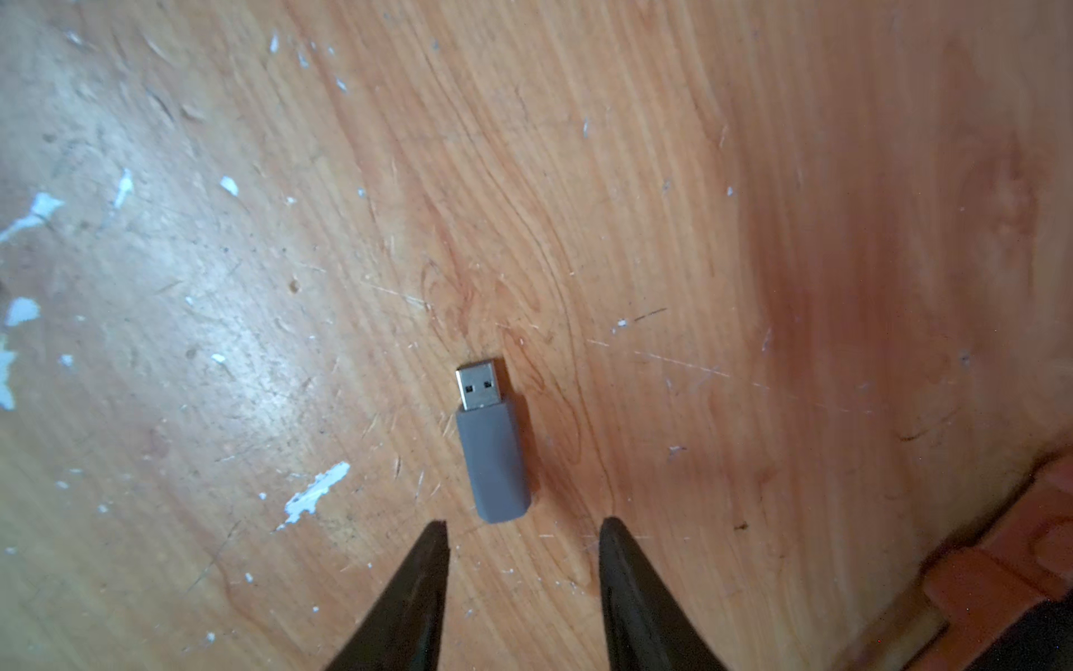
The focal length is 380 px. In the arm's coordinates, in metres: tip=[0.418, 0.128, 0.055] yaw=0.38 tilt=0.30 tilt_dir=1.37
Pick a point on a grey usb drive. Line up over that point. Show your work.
Grey usb drive: at (493, 452)
Spot straight below the gripper: (512, 466)
Gap right in the picture ≈ -0.007 m
Gap up in the picture ≈ 0.005 m
Picture right, in the arm's axes = (cos(yaw), sin(yaw)) = (cos(0.38), sin(0.38)) = (0.929, 0.371)
Picture up, in the arm's axes = (-sin(yaw), cos(yaw)) = (-0.371, 0.929)
Move = gap right × picture right + gap up × picture up = -0.007 × (0.929, 0.371) + 0.005 × (-0.371, 0.929) = (-0.008, 0.002) m
Target = tip + move = (0.418, 0.128) + (-0.008, 0.002) = (0.410, 0.130) m
Distance to move = √((-0.008)² + 0.002²) = 0.008 m
Already lined up (within 0.02 m)? 0.008 < 0.02, so yes
